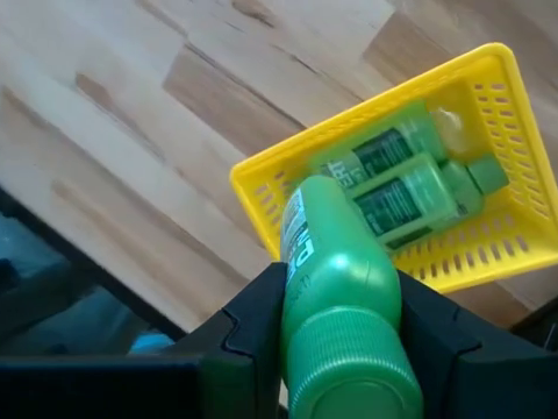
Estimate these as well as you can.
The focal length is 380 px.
The spot at pixel [256, 204] is how far from the camera in centimetres? Answer in JSON.
Answer: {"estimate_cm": 23}
Give the range difference of the spot at pixel [158, 20] relative to the green bottle located at [337, 290]. (Unit: centimetres) Answer in JSON.
Answer: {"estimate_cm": 18}
Which is the far one, the spot at pixel [280, 33] or the spot at pixel [131, 299]? Answer in JSON.
Answer: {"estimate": "spot at pixel [131, 299]"}
Checking: how far is the spot at pixel [349, 318] from my camera right now in centimetres? Answer in JSON.
Answer: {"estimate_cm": 7}
Quick one: depth of the spot at pixel [65, 99] in centimetres? Answer in JSON.
Answer: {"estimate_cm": 30}
distance from camera to the spot at pixel [80, 205] in centimetres? Answer in JSON.
Answer: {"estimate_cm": 34}
